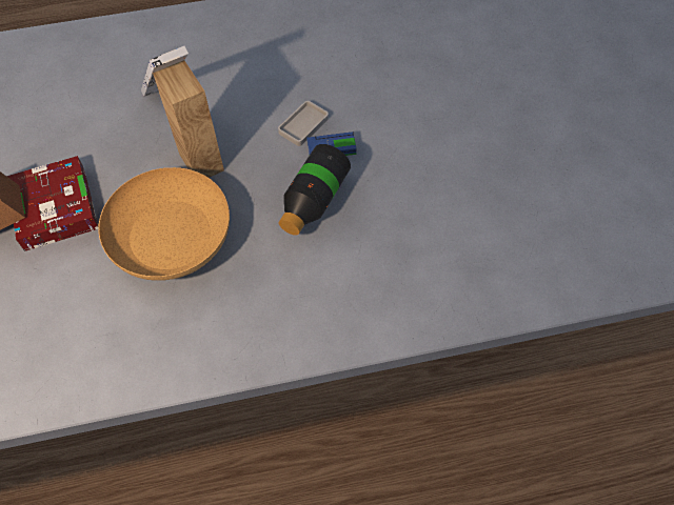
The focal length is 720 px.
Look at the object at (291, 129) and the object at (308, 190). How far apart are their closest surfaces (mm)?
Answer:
41mm
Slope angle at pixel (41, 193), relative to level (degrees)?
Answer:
0°
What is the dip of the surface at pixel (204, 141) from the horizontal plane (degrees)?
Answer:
90°
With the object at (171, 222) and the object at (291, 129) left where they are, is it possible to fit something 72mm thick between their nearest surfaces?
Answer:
yes
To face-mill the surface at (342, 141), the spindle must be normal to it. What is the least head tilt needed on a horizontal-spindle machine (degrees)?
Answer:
90°
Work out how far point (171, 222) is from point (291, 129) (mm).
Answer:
221mm
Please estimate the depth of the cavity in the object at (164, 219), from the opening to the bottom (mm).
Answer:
35mm
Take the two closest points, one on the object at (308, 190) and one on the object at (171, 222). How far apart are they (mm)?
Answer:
62mm
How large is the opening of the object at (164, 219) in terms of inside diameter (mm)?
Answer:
162mm
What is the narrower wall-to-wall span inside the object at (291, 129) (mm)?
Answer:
38mm
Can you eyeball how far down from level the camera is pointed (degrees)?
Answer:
60°
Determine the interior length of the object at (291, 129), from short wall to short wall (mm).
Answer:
64mm
